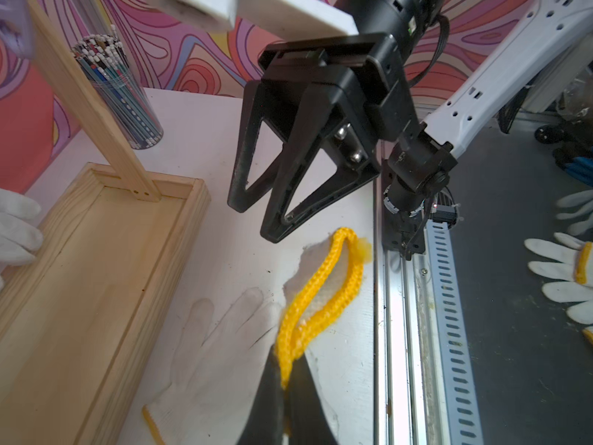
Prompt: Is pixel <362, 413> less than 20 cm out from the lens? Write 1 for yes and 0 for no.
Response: 0

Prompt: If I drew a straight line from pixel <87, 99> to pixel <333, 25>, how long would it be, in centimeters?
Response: About 33.4 cm.

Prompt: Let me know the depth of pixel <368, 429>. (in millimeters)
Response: Depth: 320 mm.

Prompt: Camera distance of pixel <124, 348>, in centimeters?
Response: Its depth is about 30.3 cm.

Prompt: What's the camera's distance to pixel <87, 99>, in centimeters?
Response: 29.9 cm.

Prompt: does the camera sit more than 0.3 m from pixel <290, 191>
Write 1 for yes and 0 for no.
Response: 0

